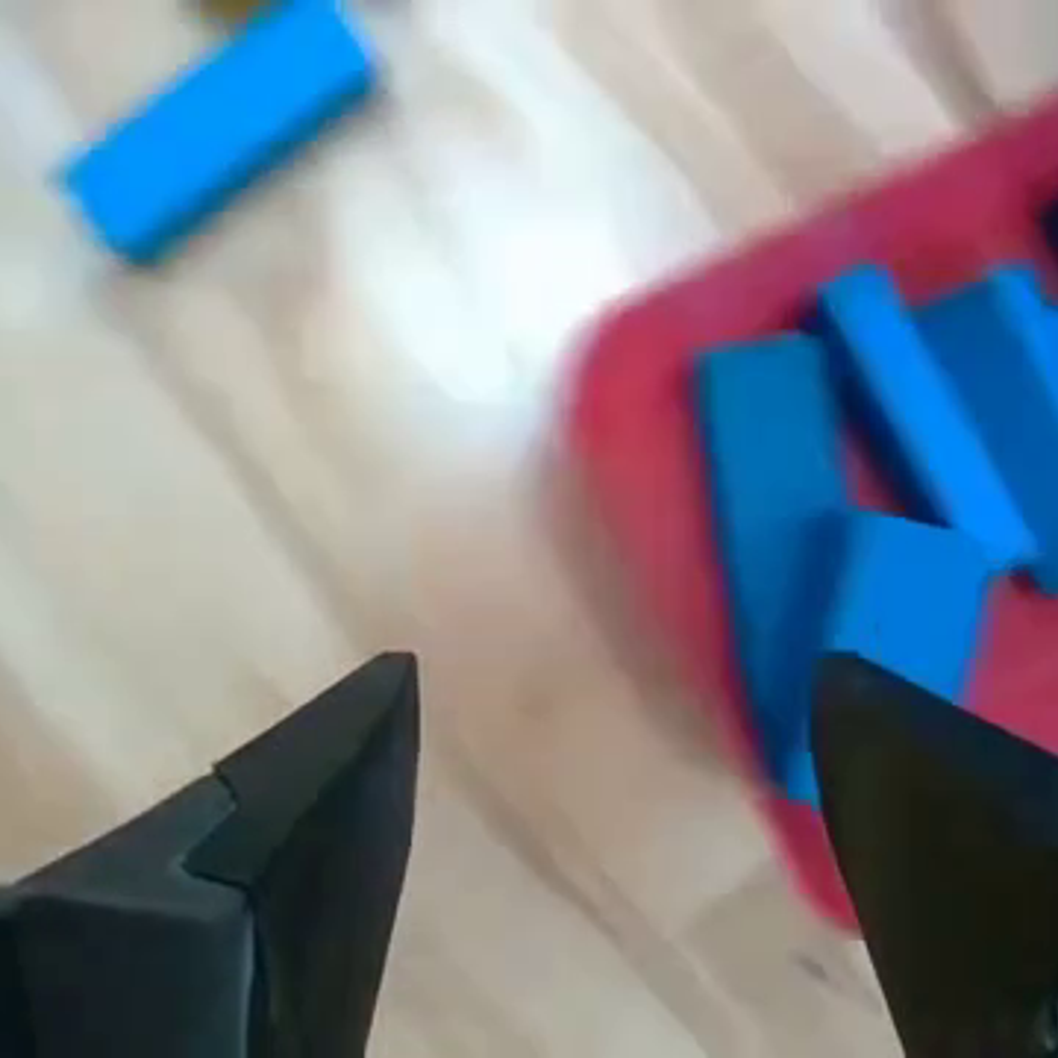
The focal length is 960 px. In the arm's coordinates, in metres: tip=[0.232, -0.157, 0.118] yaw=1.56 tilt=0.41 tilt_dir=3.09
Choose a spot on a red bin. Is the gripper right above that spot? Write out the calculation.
Red bin: at (1009, 412)
Where the gripper would land: (554, 637)
Offset right in the picture ≈ 0.101 m
Offset up in the picture ≈ 0.052 m
Picture right, in the arm's axes = (cos(yaw), sin(yaw)) = (cos(1.56), sin(1.56)) = (0.011, 1.000)
Picture up, in the arm's axes = (-sin(yaw), cos(yaw)) = (-1.000, 0.011)
Move = offset right × picture right + offset up × picture up = 0.101 × (0.011, 1.000) + 0.052 × (-1.000, 0.011) = (-0.051, 0.102) m
Target = tip + move = (0.232, -0.157) + (-0.051, 0.102) = (0.181, -0.055) m
Length of the move = √((-0.051)² + 0.102²) = 0.114 m
Lined up (within 0.02 m)? 0.114 ≥ 0.02, so no
